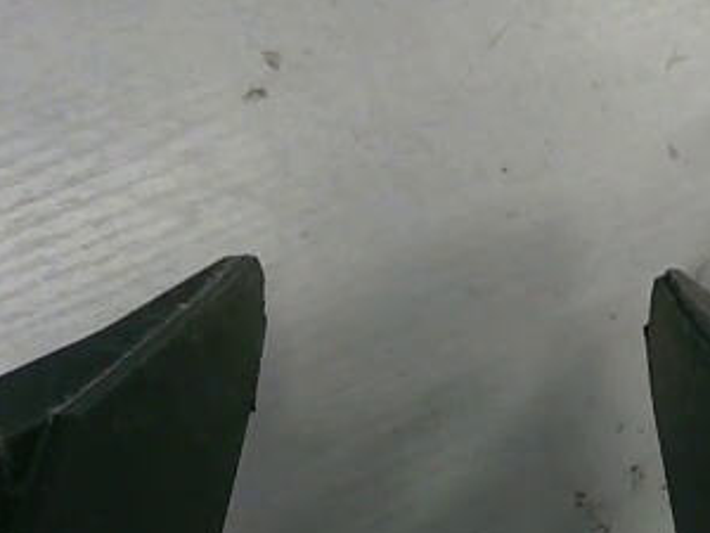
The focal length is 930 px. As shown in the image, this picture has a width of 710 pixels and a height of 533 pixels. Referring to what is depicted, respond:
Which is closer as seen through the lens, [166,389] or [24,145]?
[166,389]

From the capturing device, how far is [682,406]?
4.77 inches

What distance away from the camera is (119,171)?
0.534 feet

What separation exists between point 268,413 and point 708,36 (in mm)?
117

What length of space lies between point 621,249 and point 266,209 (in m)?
0.069

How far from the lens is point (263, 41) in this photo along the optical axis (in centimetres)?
16.9

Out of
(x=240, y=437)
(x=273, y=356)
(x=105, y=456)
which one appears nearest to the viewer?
(x=105, y=456)

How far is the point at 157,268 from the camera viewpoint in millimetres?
163

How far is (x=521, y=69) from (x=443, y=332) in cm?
5.3

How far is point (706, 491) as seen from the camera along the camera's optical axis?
10.8 cm

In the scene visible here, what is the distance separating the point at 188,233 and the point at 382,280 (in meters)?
0.035

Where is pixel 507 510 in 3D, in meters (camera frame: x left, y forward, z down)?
(-0.028, 0.171, 0.044)

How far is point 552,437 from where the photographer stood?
0.174 m

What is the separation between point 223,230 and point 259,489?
1.73 inches

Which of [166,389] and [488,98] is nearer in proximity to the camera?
[166,389]

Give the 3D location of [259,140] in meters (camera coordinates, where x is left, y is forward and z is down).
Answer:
(0.017, 0.167, -0.022)

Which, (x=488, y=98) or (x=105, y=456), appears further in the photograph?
(x=488, y=98)

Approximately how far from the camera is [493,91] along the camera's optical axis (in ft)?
0.577

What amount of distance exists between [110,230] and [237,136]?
1.05 inches

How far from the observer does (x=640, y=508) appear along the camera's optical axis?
0.176 m

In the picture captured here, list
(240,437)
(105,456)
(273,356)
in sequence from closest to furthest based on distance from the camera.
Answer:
(105,456) < (240,437) < (273,356)

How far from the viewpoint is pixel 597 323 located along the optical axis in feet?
0.580

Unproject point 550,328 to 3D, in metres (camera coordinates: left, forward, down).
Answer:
(-0.037, 0.175, 0.012)
